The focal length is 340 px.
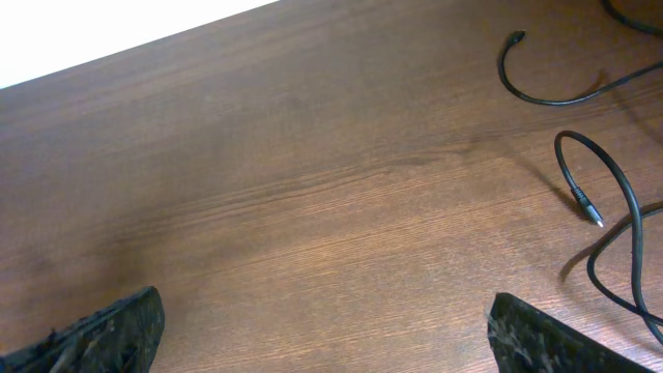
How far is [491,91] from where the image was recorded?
1.472 feet

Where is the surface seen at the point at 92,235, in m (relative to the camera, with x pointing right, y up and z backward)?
(-0.328, -0.069, -0.464)

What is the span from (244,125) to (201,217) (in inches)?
5.90

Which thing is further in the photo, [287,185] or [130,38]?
[130,38]

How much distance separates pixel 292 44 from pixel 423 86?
238 mm

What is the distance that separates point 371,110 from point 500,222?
221 mm

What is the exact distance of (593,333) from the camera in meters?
0.307

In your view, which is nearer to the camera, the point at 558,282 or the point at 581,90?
the point at 558,282

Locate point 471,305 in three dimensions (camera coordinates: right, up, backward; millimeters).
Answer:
(144, -120, -337)

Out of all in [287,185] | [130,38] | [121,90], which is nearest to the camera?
[287,185]

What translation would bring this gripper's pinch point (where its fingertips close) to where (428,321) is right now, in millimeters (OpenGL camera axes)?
(101, -102, -243)

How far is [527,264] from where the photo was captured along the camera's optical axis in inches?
13.53

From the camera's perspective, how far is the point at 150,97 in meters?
0.573

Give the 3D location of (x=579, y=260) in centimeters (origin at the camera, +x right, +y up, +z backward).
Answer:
(25.4, -7.6, -33.7)

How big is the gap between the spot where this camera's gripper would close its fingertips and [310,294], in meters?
0.291

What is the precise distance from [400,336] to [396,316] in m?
0.019

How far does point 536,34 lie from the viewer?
0.479 meters

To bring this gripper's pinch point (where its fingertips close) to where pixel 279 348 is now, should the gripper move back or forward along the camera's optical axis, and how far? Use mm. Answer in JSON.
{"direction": "forward", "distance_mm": 258}

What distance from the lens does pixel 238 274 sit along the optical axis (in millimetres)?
398

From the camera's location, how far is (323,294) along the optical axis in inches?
14.52

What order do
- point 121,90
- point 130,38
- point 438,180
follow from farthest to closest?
point 130,38 → point 121,90 → point 438,180

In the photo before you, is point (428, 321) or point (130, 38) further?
point (130, 38)

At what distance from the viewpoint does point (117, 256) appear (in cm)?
44.0

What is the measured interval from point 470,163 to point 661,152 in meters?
0.200

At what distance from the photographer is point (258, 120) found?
1.651ft

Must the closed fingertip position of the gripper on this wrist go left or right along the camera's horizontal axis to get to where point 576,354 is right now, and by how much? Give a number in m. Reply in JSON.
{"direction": "right", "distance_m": 0.047}

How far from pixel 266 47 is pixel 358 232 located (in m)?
0.373
